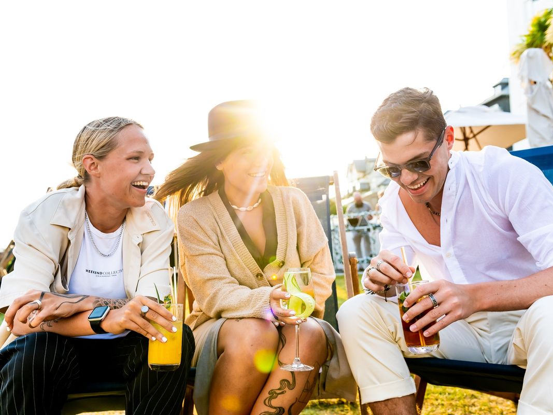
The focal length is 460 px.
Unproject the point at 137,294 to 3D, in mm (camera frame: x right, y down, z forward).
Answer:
(-713, 445, 2389)

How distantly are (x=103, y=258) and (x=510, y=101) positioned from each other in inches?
910

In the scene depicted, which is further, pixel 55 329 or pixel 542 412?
pixel 55 329

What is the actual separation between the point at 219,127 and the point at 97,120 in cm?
72

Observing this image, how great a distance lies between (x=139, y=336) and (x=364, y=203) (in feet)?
42.5

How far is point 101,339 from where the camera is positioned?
2.41m

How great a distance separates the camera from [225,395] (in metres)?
2.25

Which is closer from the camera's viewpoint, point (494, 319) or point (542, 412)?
point (542, 412)

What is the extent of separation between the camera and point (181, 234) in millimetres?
2869

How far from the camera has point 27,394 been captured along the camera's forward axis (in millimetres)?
1955

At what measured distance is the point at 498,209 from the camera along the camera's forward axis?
2.34 meters

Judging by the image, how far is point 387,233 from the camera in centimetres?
270

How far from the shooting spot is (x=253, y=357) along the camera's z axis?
88.7 inches

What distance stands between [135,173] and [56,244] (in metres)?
0.55

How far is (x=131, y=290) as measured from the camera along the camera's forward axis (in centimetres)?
257

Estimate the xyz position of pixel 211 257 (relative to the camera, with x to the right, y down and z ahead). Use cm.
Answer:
(-39, 30, 276)

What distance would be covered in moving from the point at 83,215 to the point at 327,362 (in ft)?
5.21

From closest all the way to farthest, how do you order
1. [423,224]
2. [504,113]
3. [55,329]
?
[55,329]
[423,224]
[504,113]

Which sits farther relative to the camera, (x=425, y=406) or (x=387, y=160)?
(x=425, y=406)

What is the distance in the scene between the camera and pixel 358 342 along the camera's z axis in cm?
216

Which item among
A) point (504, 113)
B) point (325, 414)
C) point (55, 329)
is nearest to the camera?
point (55, 329)

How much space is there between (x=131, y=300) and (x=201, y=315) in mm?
743

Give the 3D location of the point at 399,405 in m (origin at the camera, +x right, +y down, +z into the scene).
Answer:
(0.54, 0.86, 2.03)
